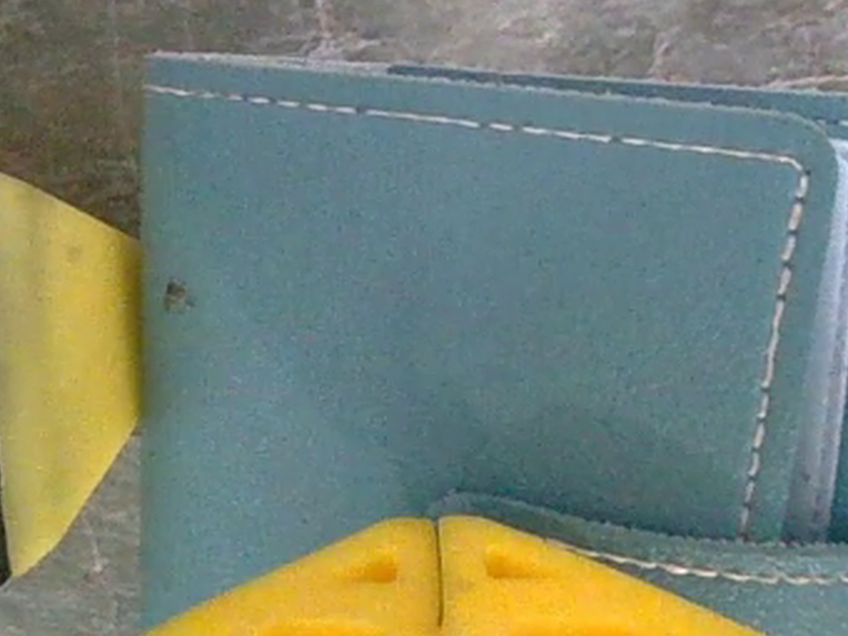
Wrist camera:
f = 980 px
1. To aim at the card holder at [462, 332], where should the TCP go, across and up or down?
I'd say 0 centimeters to the right and 2 centimeters up.
